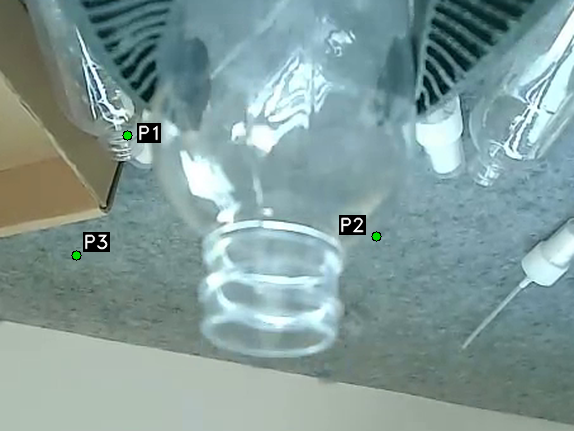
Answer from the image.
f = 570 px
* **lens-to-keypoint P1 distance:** 244 millimetres
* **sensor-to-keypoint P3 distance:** 361 millimetres
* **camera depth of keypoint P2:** 342 millimetres
